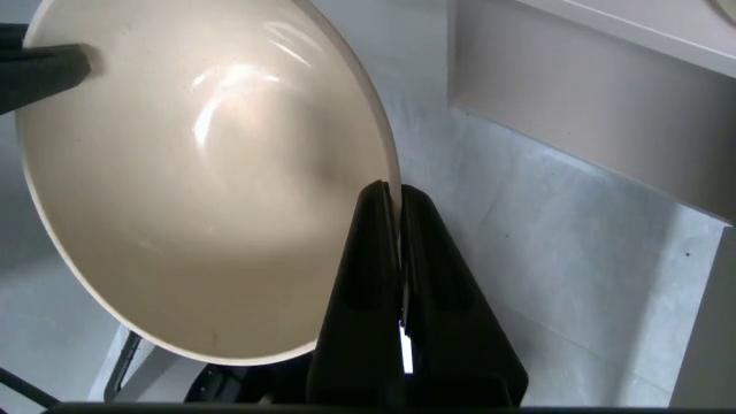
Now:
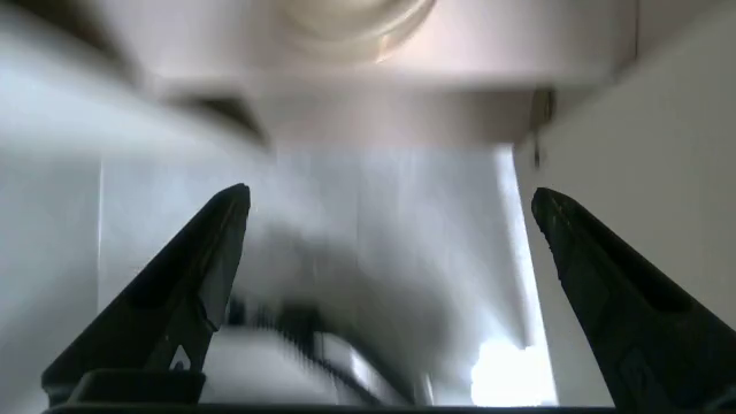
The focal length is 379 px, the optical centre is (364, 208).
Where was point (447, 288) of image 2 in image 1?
[558, 327]
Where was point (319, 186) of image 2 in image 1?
[463, 161]
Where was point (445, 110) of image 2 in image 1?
[679, 141]
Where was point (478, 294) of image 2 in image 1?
[589, 350]
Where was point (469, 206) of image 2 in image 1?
[624, 253]
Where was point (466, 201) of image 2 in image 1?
[622, 247]
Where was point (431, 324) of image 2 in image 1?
[522, 356]
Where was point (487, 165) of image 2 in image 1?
[667, 218]
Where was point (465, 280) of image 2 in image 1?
[581, 328]
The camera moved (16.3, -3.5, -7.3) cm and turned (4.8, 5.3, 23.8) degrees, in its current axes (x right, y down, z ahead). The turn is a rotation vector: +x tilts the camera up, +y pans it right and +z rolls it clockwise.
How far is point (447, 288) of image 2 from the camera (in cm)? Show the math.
Same point in image 1: (558, 327)
Lens distortion: small
With the camera's turn undone = (558, 327) rotated by (-4.8, -5.3, -23.8) degrees = (556, 275)
Disparity in x = 556 - 447 = 109 px
Pixels from centre = 556 - 364 = 192 px
Depth = (focal length * move right - pixels from centre * move ahead) / disparity = (379 * 16.3 - 192 * (-7.3)) / 109 = (6177.7 - (-1401.6)) / 109 = 7579.3 / 109 = 69.5 cm
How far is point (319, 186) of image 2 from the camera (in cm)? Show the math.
Same point in image 1: (463, 161)
Lens distortion: small
With the camera's turn undone = (463, 161) rotated by (-4.8, -5.3, -23.8) degrees = (406, 165)
Disparity in x = 406 - 319 = 87 px
Pixels from centre = 406 - 364 = 42 px
Depth = (focal length * move right - pixels from centre * move ahead) / disparity = (379 * 16.3 - 42 * (-7.3)) / 87 = (6177.7 - (-306.6)) / 87 = 6484.3 / 87 = 74.5 cm
